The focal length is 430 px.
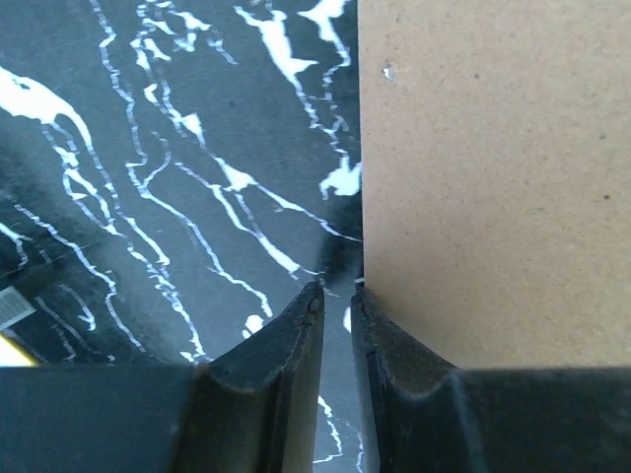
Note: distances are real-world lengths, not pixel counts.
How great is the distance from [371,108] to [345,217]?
0.035m

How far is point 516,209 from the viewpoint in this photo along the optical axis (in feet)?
0.366

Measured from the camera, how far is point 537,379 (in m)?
0.032

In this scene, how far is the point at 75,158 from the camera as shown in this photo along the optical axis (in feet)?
0.476

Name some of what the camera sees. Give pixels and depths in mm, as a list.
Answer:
- brown board (564, 197): 106 mm

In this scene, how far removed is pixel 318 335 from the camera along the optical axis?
0.427 ft

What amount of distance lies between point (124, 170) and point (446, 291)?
111mm

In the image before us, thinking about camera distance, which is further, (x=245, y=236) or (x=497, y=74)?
(x=245, y=236)

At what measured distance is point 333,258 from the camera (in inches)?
5.59

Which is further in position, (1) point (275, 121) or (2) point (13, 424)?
(1) point (275, 121)

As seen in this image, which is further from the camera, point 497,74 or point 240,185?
point 240,185

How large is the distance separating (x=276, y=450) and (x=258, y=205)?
0.294ft

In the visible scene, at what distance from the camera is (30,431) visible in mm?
32

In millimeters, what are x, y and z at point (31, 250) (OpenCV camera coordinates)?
(-115, 6, 180)

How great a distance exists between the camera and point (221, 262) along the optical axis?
15.6cm

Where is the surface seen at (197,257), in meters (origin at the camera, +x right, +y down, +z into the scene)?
(-0.042, 0.008, 0.158)

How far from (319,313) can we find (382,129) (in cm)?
5.7

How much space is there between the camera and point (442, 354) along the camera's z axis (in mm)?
148
